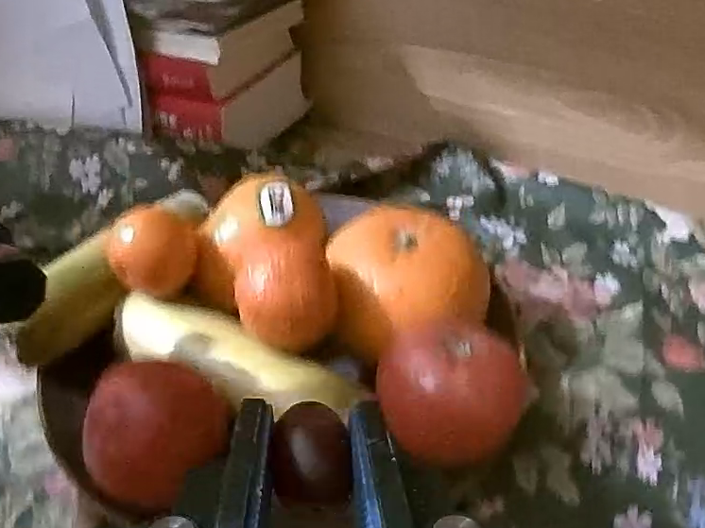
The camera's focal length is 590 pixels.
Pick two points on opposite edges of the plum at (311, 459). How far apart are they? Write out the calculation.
Actual span ≈ 2.1 cm
Opposite edges: (311, 404), (311, 504)
Span in the image = 504 − 404 = 100 px
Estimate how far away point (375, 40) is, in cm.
38.0
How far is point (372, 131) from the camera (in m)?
0.424
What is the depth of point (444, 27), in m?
0.347
